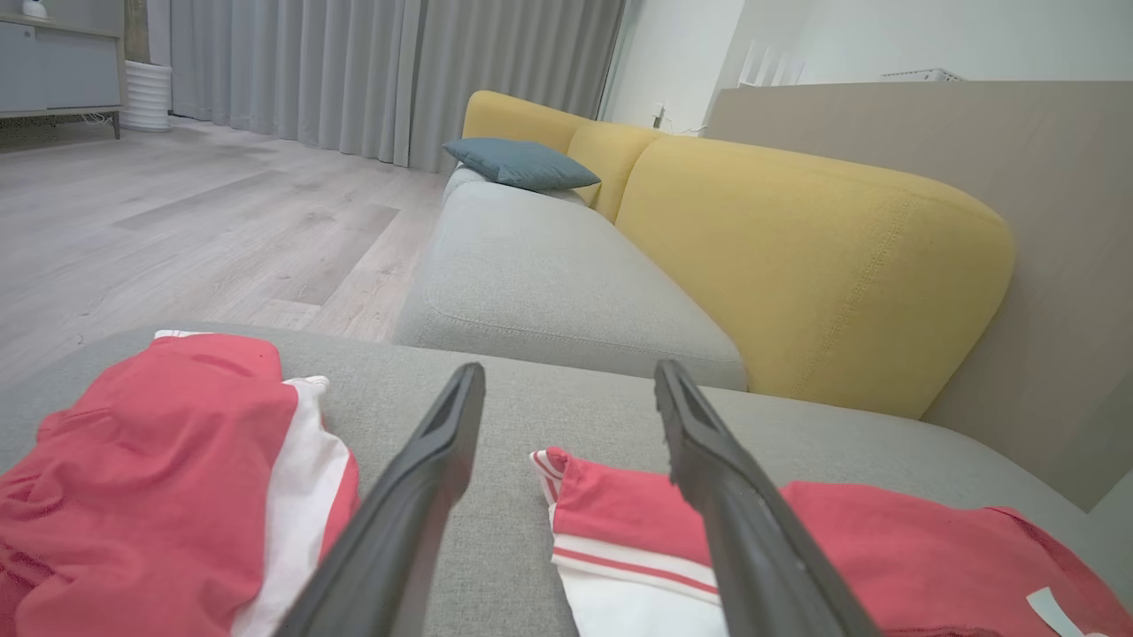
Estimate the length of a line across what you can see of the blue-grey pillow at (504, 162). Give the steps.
Actual span ≈ 55.9 cm
Edge pixels: (454, 157), (592, 172)
Span in pixels = √((592 − 454)² + (172 − 157)²) = 139 px
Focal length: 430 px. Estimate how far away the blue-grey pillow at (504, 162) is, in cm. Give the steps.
Distance = focal length × actual span / span in pixels = 430 × 55.9 / 139 = 172.9 cm
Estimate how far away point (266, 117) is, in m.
3.102
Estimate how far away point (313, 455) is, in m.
0.231
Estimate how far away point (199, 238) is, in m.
1.335
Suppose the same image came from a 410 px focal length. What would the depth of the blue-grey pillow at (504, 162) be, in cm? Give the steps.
Distance = focal length × actual span / span in pixels = 410 × 55.9 / 139 = 164.9 cm
